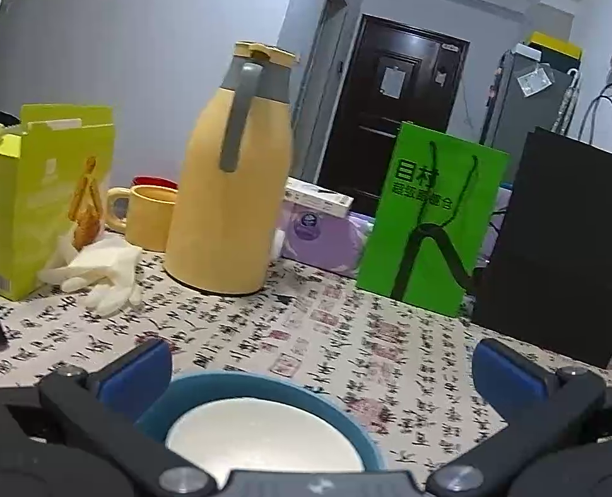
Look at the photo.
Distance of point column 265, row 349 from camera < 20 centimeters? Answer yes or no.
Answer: no
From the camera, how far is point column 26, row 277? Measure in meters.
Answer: approximately 0.451 meters
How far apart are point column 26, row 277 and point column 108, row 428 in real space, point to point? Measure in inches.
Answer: approximately 18.2 inches
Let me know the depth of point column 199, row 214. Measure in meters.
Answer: approximately 0.585 meters
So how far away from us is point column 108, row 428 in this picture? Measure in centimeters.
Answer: approximately 7.5 centimeters
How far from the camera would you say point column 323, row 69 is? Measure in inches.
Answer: approximately 173.0 inches
